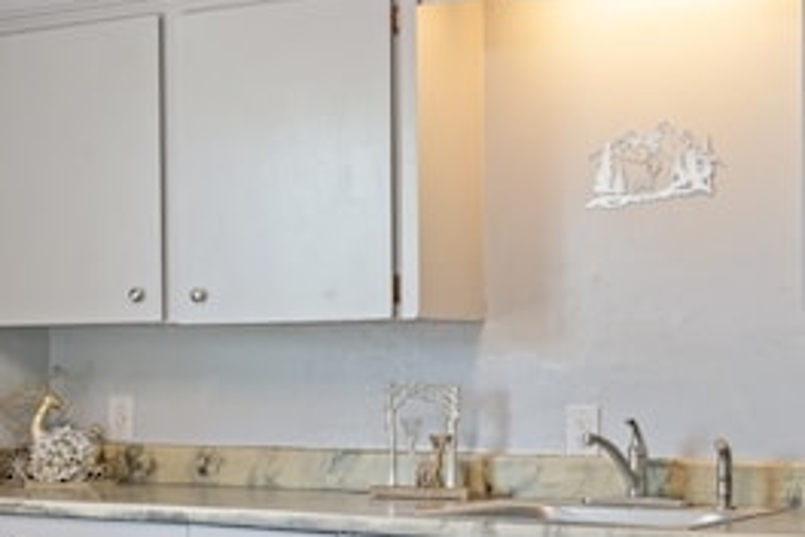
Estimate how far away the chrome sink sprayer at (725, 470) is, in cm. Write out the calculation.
Endpoints: (724, 438), (725, 510)
True size ≈ 15.4 cm
Size in pixels = √((725 - 724)² + (510 - 438)²) = 72 px
Focal length ≈ 1810 px
Depth = focal length · true size / size in pixels = 1810 · 15.4 / 72 = 387.1 cm
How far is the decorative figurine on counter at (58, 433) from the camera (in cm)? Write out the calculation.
Endpoints: (53, 391), (53, 485)
True size ≈ 24.4 cm
Size in pixels = 485 - 391 = 94 px
Depth = focal length · true size / size in pixels = 1810 · 24.4 / 94 = 469.8 cm
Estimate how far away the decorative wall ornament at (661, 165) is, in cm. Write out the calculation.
Endpoints: (590, 176), (719, 157)
True size ≈ 29.0 cm
Size in pixels = √((719 - 590)² + (176 - 157)²) = 130 px
Depth = focal length · true size / size in pixels = 1810 · 29.0 / 130 = 403.8 cm
